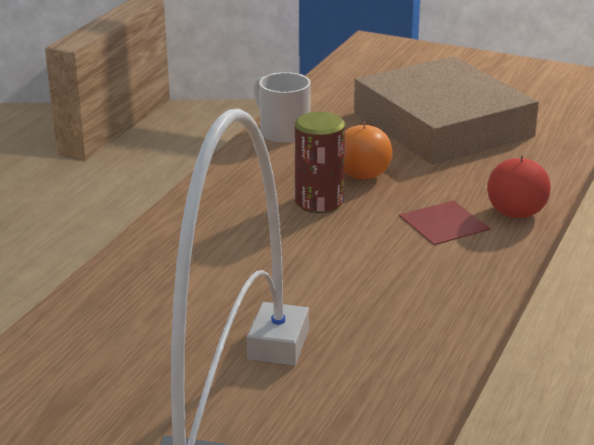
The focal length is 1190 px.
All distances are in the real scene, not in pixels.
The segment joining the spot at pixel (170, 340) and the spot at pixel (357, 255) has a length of 0.28 metres.
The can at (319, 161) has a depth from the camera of 1.54 metres.
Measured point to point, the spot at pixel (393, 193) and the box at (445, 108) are 0.18 metres apart.
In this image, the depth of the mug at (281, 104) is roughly 1.75 metres.
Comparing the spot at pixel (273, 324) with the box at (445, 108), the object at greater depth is the box at (445, 108).
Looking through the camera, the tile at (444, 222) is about 1.56 metres away.
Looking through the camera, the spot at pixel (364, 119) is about 1.85 metres away.
